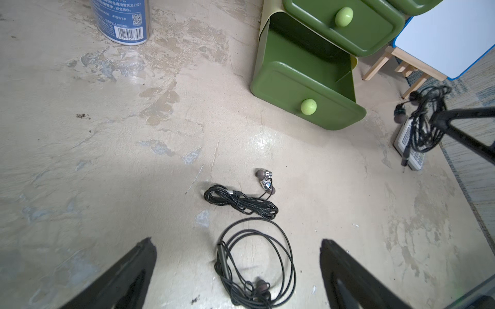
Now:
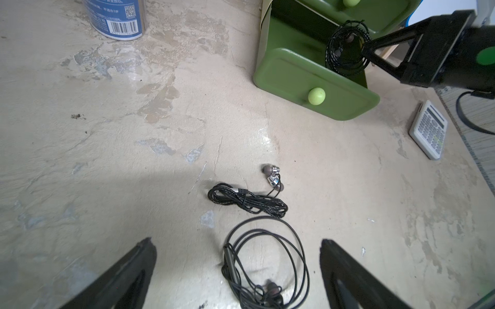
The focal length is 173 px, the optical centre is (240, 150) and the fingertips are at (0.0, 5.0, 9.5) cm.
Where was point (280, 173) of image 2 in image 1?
[272, 177]
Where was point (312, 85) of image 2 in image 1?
[304, 96]
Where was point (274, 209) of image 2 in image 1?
[265, 210]
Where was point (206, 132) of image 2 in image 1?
[204, 136]
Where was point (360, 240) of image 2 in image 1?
[344, 243]
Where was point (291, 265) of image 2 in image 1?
[279, 264]
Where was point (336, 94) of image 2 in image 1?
[326, 105]
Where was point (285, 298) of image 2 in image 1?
[272, 294]
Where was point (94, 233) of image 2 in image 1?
[95, 228]
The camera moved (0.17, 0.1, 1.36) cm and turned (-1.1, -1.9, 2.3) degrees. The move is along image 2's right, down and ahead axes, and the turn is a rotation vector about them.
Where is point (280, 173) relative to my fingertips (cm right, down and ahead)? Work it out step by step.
In image 1: (272, 177)
Lens distortion: small
Without the rotation = (272, 177) rotated by (1.1, 1.9, -2.3) degrees = (279, 172)
Shift in x = 279 - 280 = -1 px, too small to triangulate
Depth by eye ~ 23.6 cm
Right of the camera ~ 5.6 cm
Down from the camera ~ 2.9 cm
Offset = (right, down, depth) - fingertips = (5.6, 2.9, 23.6) - (0.0, 5.0, 9.5) = (5.6, -2.1, 14.1) cm
Between the fingers? no
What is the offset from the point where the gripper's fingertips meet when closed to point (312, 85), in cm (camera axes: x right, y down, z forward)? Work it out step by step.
In image 1: (304, 96)
Lens distortion: small
Without the rotation = (304, 96) rotated by (1.1, 1.9, -2.3) degrees = (309, 89)
Shift in y = 89 - 85 = 4 px, too small to triangulate
Depth by eye ~ 25.4 cm
Right of the camera ~ 10.6 cm
Down from the camera ~ -9.0 cm
Offset = (right, down, depth) - fingertips = (10.6, -9.0, 25.4) - (0.0, 5.0, 9.5) = (10.6, -14.0, 15.9) cm
Between the fingers? no
